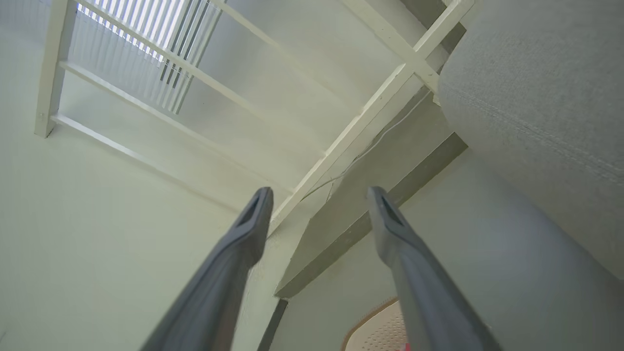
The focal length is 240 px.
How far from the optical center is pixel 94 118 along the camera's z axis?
81.7 cm

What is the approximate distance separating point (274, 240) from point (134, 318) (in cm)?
55.6

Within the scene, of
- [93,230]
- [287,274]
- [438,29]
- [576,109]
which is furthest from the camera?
[287,274]

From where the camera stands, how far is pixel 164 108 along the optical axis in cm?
87.6

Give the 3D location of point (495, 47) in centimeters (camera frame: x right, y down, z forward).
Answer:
(22.4, -15.5, 28.2)

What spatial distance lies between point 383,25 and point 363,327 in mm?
715

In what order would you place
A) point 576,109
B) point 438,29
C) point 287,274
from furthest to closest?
point 287,274 > point 438,29 > point 576,109

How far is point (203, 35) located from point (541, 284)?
95.2cm

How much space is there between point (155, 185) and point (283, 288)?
0.654 m

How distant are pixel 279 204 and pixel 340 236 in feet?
1.043

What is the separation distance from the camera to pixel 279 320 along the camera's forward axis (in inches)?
40.41

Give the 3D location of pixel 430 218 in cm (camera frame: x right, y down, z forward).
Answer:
(32.5, 11.9, 65.0)

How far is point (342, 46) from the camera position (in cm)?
82.7

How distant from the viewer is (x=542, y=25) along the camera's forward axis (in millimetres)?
230

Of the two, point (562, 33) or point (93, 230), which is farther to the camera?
point (93, 230)

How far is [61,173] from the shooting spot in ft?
2.501

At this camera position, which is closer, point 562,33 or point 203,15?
point 562,33

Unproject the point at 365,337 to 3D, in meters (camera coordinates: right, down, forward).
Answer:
(0.109, 0.328, 0.476)

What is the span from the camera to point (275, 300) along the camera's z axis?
103.1 cm

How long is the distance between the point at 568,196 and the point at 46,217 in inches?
47.42

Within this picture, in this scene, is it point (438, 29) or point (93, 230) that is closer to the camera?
point (438, 29)

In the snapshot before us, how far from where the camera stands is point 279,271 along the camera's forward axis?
1.048m

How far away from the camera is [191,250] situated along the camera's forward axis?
35.73 inches
